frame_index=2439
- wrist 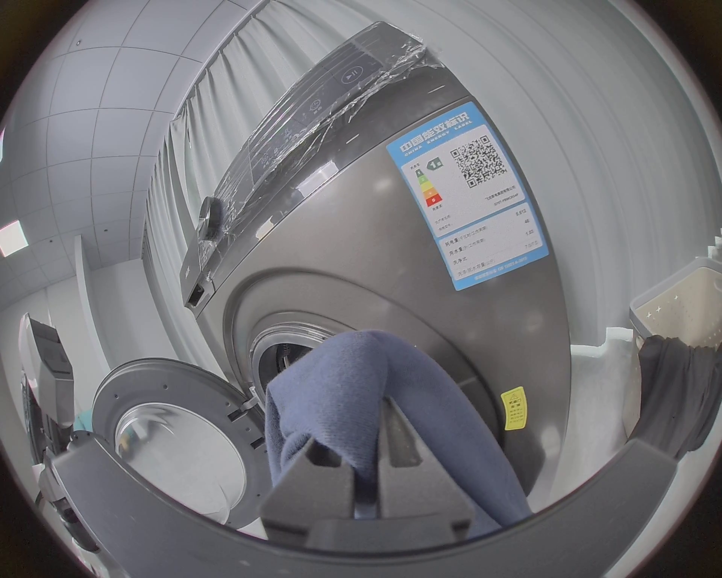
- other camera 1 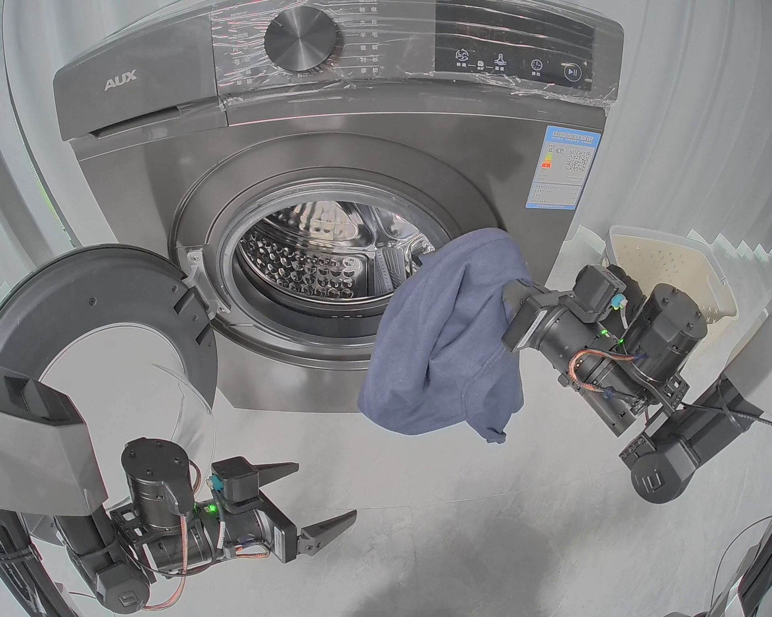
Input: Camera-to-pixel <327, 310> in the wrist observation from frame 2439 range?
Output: It's 18.7 centimeters away.
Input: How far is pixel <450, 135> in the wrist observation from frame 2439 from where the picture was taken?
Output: Somewhere near 9.5 centimeters.
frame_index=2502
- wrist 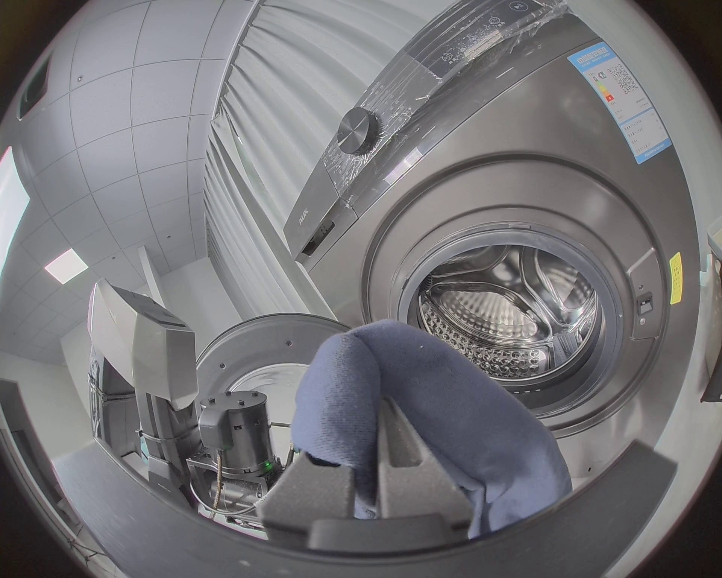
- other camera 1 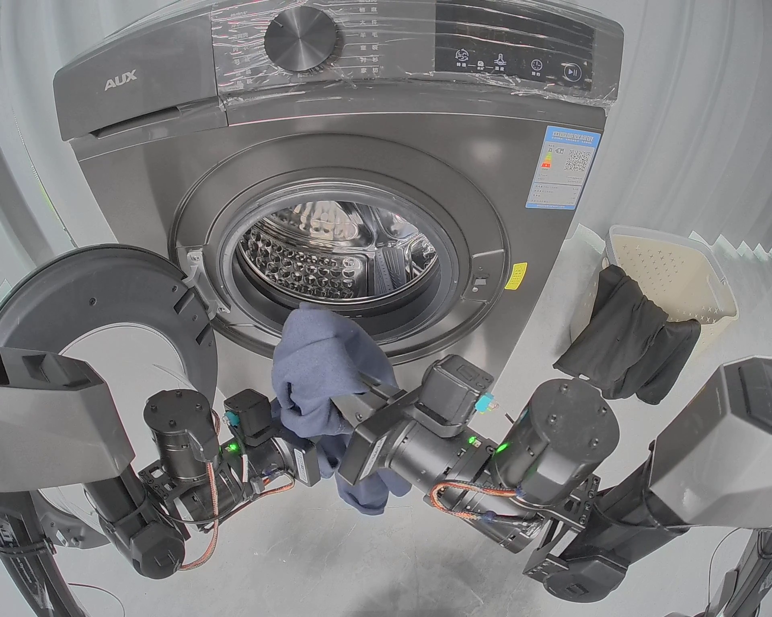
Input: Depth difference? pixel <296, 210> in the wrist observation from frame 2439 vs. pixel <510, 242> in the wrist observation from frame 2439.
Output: Pixel <296, 210> in the wrist observation from frame 2439 sits 5.6 centimeters further back.
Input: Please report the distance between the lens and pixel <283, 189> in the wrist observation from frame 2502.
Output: The camera is 114.0 centimeters from pixel <283, 189> in the wrist observation from frame 2502.
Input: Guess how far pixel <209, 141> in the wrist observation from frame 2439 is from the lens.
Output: It's 92.9 centimeters away.
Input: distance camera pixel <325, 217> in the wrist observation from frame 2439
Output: 14.7 centimeters.
